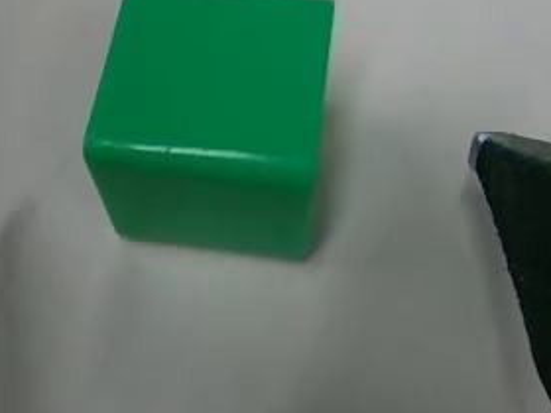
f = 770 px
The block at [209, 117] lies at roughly 3.9 inches from the camera.
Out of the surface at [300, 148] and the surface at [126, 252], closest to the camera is the surface at [300, 148].
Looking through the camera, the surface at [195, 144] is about 3.8 inches away.
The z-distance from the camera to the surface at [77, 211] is 4.9 inches.
